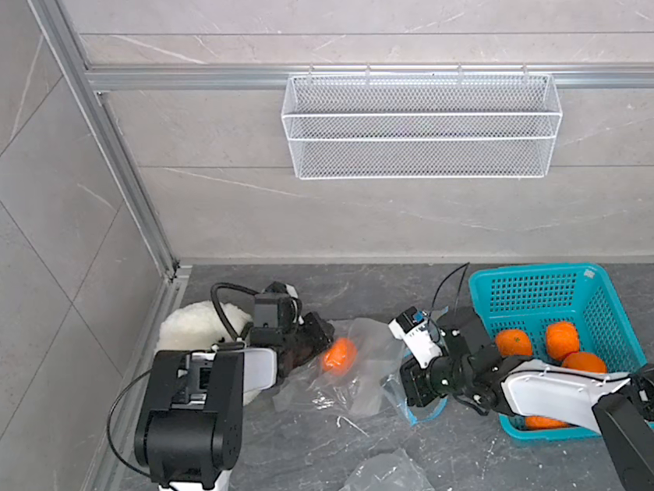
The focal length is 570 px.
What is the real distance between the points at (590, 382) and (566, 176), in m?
0.584
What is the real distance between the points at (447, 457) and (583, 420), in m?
0.360
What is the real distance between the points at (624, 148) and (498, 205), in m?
0.258
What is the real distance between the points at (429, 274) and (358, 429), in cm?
38.9
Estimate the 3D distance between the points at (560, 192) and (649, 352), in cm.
35.5
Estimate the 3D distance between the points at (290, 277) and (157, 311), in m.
0.297
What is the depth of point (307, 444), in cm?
95.9
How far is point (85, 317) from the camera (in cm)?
96.6
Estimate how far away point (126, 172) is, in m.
1.061
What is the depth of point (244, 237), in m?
1.230
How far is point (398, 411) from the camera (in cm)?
88.1
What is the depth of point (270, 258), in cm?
127.2
